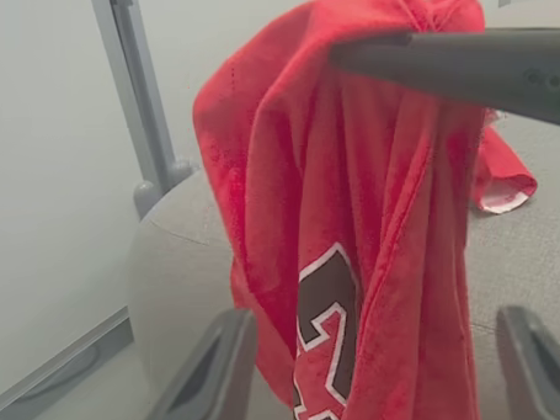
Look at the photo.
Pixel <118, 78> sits 0.886 meters from the camera.
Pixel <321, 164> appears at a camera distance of 0.209 meters.
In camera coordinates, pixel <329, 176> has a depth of 0.210 meters.
